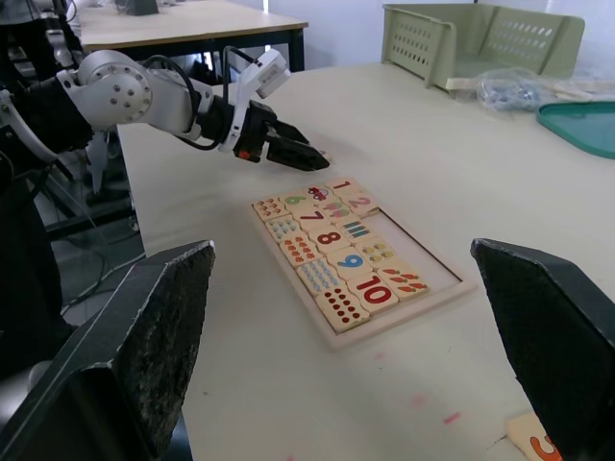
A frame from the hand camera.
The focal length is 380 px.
Is the spot at column 314, row 365 nearer the camera than the spot at column 431, row 432, or is it the reverse? the spot at column 431, row 432
Is the spot at column 242, row 410 nearer the camera than the spot at column 113, row 116, or is it the reverse? the spot at column 242, row 410
Camera distance of the spot at column 209, row 423? A rough figure will do. approx. 21 cm
